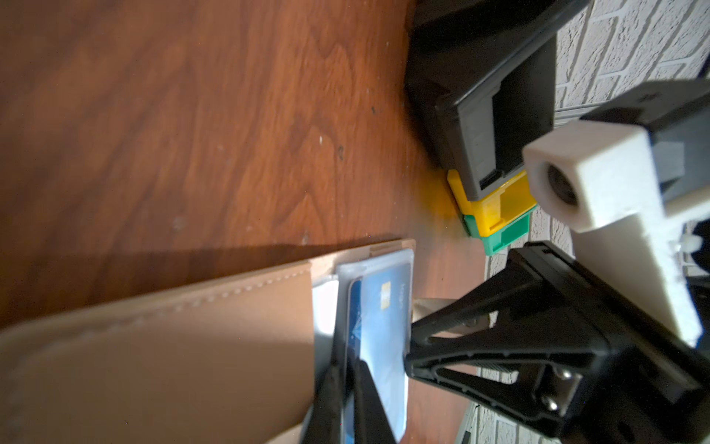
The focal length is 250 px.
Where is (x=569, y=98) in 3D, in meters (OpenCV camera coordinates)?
(0.598, -0.334, 0.669)

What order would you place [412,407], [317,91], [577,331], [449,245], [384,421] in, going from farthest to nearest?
1. [449,245]
2. [412,407]
3. [577,331]
4. [317,91]
5. [384,421]

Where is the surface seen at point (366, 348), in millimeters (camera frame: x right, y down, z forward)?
(8, 49, 110)

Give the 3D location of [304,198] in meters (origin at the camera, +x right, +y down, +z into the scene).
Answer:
(-0.014, -0.010, 0.082)

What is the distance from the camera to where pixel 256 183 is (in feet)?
0.219

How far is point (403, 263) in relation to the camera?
5.47 inches

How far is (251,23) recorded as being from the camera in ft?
0.208

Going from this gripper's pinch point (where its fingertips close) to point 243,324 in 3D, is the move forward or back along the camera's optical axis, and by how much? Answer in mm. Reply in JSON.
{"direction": "back", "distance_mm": 32}

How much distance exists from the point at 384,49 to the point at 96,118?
12.2 cm

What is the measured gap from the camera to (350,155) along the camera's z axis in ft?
0.338

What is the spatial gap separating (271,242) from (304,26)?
0.065m

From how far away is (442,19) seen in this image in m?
0.131

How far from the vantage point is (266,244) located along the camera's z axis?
7.0cm

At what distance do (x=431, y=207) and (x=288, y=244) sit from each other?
16.0 centimetres

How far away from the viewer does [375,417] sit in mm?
66

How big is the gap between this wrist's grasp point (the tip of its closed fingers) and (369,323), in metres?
0.023

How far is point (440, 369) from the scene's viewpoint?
13.6 centimetres

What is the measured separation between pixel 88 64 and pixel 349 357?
103 mm

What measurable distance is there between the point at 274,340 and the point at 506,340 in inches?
4.22

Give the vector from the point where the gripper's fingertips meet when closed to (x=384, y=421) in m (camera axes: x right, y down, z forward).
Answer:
(0.010, -0.004, -0.029)

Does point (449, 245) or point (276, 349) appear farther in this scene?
point (449, 245)

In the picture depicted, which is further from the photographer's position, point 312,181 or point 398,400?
point 398,400

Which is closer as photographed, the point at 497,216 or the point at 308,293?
the point at 308,293

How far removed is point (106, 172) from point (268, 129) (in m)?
0.037

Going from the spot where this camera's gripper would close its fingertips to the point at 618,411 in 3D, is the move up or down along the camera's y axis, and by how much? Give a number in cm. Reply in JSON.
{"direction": "down", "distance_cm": 2.3}

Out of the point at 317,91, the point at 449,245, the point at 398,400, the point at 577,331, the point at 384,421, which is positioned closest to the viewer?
the point at 384,421

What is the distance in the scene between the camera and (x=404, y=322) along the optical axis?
0.465 ft
